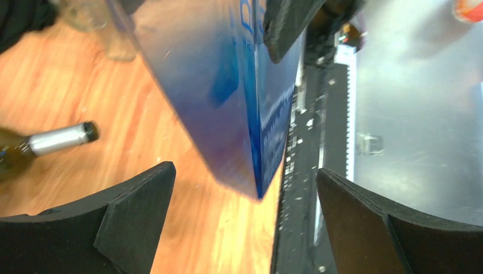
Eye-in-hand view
### how far do I still have to push forward to be even with the bottle near (22, 148)
(in inches) Roughly is fine. Just the number.
4

### which way to nudge the arm for the bottle near (22, 148), left or right
left

